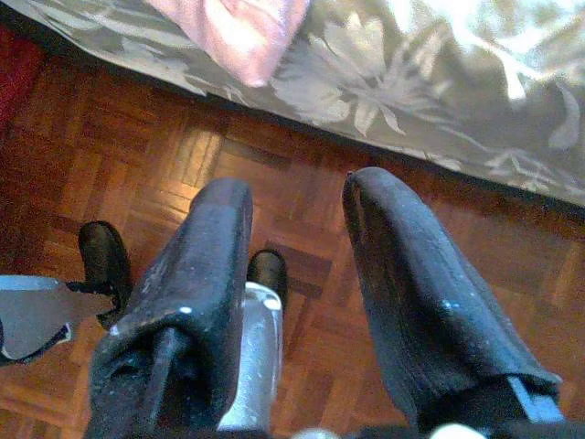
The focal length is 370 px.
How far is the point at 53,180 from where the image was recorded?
675 mm

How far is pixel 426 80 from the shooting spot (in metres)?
0.31

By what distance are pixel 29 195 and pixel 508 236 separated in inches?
35.25

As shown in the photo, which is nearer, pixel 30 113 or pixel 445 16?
pixel 445 16

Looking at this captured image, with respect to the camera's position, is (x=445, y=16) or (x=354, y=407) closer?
(x=445, y=16)

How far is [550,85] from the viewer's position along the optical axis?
0.28 m

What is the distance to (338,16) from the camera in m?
0.27

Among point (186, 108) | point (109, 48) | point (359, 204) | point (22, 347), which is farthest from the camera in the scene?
point (186, 108)

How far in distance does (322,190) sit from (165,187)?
28.8 centimetres

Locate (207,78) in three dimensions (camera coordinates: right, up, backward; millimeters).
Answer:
(-101, 171, -452)

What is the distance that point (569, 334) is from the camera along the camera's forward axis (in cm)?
68.3

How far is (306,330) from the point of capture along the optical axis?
0.69 m

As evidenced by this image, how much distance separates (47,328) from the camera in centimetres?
41.1

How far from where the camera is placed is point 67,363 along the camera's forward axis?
0.69 metres

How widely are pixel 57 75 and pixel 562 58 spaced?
749mm

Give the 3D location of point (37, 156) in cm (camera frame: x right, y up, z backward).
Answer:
(-46.3, 10.9, -67.3)

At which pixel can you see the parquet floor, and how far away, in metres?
(138, 155), 0.670 metres

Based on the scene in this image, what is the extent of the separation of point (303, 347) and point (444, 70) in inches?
21.62
